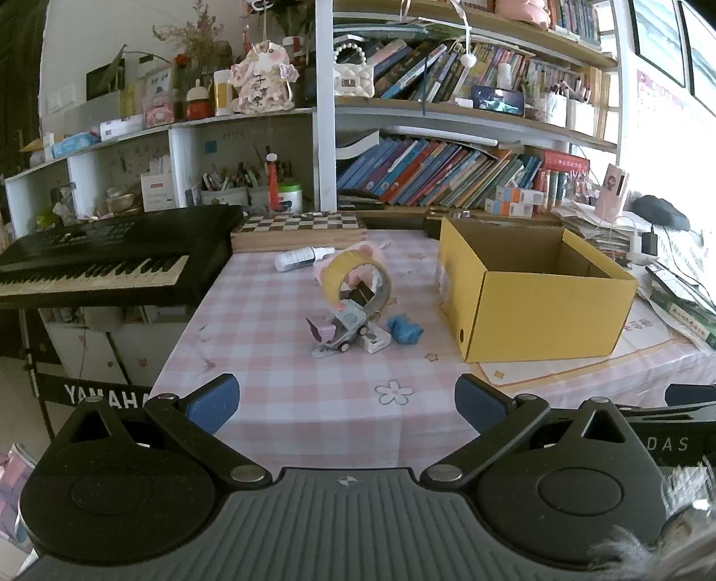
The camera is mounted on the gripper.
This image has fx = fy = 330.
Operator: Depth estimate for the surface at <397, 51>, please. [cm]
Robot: 66.5
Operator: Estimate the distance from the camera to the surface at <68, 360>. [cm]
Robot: 101.1
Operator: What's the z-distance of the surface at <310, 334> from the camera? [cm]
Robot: 42.4
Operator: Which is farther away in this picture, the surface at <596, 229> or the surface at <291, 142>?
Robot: surface at <291, 142>
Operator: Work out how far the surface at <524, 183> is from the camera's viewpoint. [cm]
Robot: 86.1
